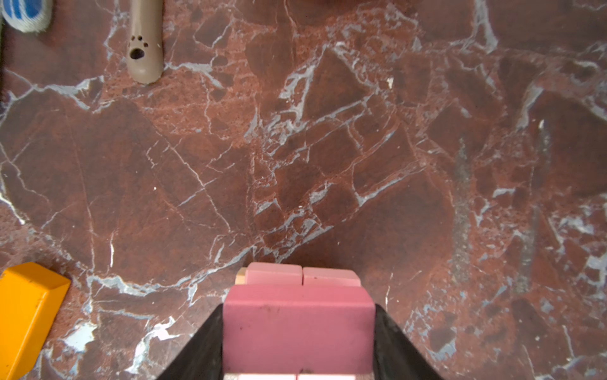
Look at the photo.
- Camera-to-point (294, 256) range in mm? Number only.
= 138
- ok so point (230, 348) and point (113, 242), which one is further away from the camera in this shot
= point (113, 242)
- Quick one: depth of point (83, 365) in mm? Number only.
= 137
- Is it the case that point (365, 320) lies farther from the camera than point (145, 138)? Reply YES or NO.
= NO
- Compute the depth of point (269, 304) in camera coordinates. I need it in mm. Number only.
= 87
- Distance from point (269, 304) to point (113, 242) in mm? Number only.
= 119
